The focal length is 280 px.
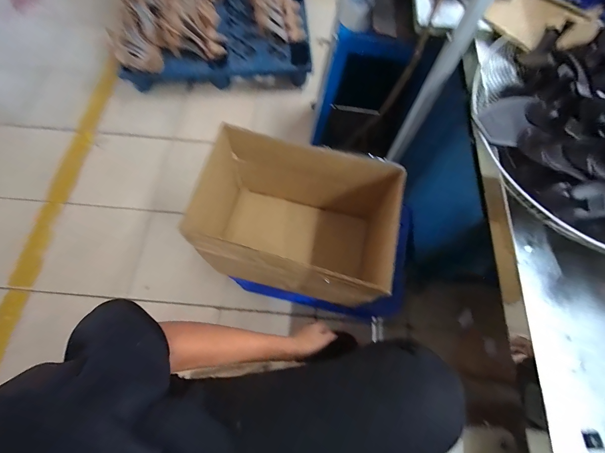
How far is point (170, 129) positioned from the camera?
5.321ft

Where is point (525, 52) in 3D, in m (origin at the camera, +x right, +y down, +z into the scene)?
(0.396, -0.310, 0.491)

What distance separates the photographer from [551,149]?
382 millimetres

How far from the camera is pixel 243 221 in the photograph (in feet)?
3.01

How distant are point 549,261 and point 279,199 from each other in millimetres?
736

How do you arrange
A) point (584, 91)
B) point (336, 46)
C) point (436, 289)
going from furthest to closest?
point (436, 289) → point (336, 46) → point (584, 91)

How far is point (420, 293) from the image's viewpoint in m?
1.16

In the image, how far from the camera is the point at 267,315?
1.20m

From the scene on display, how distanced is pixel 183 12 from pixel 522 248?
175.5 cm

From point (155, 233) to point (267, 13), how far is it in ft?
4.39

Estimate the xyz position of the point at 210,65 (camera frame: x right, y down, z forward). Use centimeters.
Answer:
(-51.4, -90.0, 153.7)

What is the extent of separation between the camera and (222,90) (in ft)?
5.33

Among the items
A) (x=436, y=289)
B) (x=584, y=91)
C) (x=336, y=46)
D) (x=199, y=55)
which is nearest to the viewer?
(x=584, y=91)

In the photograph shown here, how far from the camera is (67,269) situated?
1.17 m

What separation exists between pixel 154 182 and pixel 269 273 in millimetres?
1122

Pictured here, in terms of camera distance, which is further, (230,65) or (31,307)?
(230,65)

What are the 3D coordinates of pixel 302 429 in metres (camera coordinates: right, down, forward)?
(0.000, 0.292, 0.397)

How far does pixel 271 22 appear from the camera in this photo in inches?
60.73

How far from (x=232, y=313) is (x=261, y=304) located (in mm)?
125

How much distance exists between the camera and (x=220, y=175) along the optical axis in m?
0.70

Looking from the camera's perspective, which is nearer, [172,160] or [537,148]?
[537,148]

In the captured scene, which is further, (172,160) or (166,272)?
(172,160)

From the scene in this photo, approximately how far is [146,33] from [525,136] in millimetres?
1911
